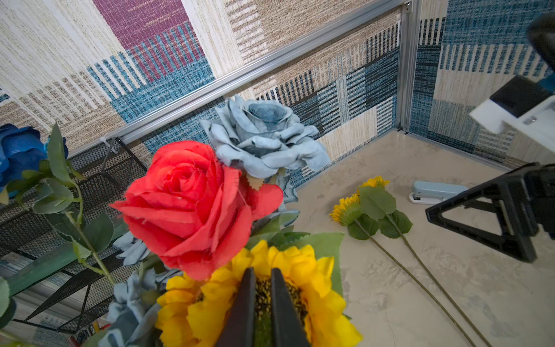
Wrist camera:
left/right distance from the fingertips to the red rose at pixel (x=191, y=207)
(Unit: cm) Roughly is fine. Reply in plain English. My estimate is 4cm to the left.
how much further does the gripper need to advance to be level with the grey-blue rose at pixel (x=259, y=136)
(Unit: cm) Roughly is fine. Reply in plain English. The grey-blue rose at pixel (x=259, y=136): 5cm.
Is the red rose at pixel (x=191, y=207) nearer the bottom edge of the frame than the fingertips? No.
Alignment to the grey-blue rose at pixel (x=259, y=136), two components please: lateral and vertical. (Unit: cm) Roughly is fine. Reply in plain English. Move 1cm to the left and 5cm up to align with the grey-blue rose at pixel (x=259, y=136).
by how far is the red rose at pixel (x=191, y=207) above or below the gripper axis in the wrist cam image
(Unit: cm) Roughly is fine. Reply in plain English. Nudge it 3cm up.
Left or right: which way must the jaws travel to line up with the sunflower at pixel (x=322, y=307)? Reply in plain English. From what I can see, right.
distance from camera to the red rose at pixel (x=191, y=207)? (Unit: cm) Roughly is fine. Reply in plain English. It's roughly 10cm from the lens.
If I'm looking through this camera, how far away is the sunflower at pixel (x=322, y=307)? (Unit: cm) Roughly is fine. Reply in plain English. Its depth is about 9cm.
